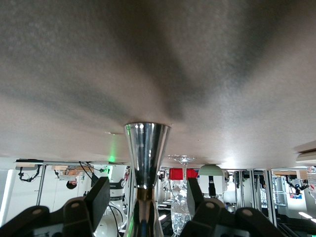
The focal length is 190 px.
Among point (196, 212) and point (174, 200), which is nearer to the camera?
point (196, 212)

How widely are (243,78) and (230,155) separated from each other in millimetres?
370

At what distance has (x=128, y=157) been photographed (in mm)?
578

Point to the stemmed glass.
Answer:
(182,208)

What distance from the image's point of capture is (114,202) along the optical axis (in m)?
1.085

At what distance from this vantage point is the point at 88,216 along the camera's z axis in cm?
9.8

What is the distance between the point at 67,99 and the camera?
0.100 meters

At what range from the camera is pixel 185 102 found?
0.100 m

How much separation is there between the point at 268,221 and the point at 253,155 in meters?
0.348

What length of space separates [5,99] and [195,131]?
0.453 ft

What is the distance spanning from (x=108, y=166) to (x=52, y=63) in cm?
111.8

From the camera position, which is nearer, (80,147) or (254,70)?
(254,70)

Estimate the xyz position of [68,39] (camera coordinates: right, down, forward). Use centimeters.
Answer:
(-2.5, -2.3, 5.3)

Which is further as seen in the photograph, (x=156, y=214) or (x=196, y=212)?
(x=156, y=214)

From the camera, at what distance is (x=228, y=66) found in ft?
0.212

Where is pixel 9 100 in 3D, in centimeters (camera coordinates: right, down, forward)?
(-8.1, -1.1, 10.2)

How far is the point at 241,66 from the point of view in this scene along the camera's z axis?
0.064 m

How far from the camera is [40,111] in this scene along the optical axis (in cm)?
12.3
